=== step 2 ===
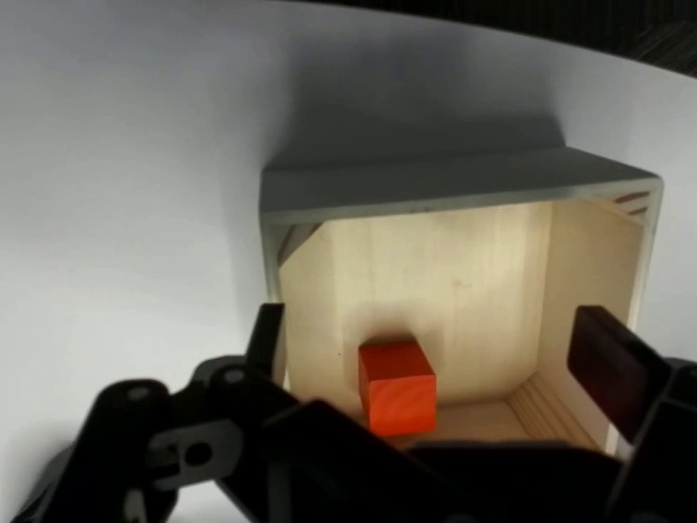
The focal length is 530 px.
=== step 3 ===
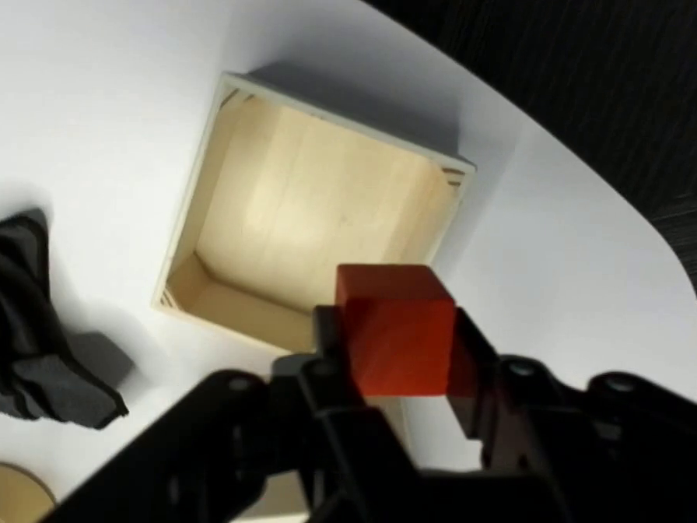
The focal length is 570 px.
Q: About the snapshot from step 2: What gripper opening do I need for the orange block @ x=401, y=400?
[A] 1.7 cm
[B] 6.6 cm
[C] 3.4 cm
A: C
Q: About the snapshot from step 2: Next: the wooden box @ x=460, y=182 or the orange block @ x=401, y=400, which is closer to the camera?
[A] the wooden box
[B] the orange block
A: A
